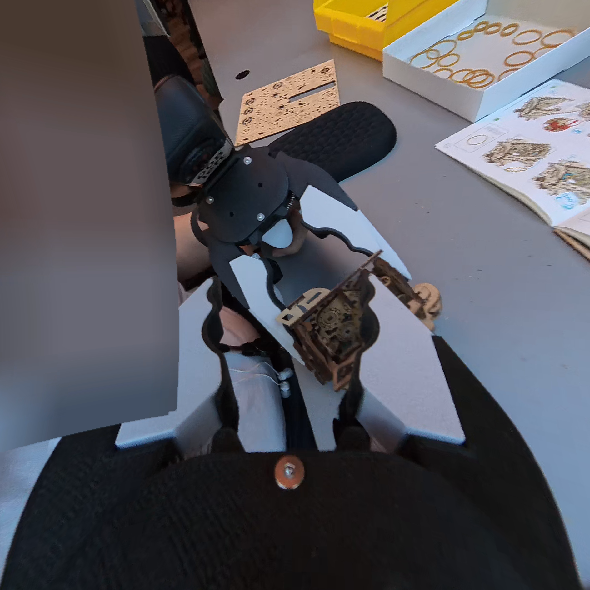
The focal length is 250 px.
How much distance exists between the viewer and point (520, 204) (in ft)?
0.772

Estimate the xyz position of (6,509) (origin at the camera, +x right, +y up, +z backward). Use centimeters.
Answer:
(-14.5, -10.7, -12.4)

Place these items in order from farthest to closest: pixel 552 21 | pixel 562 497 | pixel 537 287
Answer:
pixel 552 21
pixel 537 287
pixel 562 497

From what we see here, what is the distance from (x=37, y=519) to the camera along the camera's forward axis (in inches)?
1.83

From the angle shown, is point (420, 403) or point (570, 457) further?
point (570, 457)

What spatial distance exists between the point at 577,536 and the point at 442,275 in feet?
0.583

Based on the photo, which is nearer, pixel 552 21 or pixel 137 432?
pixel 137 432

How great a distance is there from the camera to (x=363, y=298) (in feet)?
0.410

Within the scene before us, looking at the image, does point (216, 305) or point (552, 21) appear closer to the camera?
point (216, 305)

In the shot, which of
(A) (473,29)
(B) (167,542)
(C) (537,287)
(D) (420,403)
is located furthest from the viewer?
(A) (473,29)

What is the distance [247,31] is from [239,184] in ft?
2.638

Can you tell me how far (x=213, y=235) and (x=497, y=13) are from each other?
52.3cm

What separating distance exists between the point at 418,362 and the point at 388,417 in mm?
24

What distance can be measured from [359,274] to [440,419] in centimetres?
11.7

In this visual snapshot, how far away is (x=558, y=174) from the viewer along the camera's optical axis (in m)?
0.226

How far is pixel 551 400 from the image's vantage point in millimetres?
169

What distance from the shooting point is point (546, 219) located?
0.719 feet

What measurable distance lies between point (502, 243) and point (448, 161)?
0.119 meters

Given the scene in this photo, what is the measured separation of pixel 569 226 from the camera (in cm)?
20.7

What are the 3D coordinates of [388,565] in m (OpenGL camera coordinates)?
(0.015, -0.042, -0.039)

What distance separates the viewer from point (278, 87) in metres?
0.478

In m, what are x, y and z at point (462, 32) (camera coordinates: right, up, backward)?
(0.245, 0.383, -0.374)

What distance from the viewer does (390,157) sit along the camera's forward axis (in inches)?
12.29
